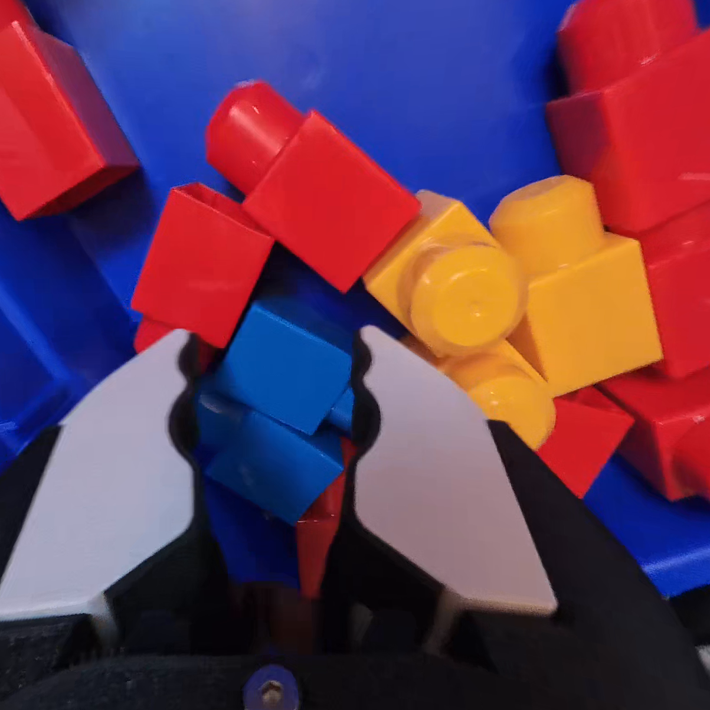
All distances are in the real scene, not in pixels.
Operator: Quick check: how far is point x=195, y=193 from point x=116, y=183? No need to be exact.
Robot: Approximately 0.04 m.
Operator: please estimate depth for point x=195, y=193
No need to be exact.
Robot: Roughly 0.13 m from the viewpoint.
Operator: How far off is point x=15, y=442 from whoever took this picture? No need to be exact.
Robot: Somewhere near 0.10 m.
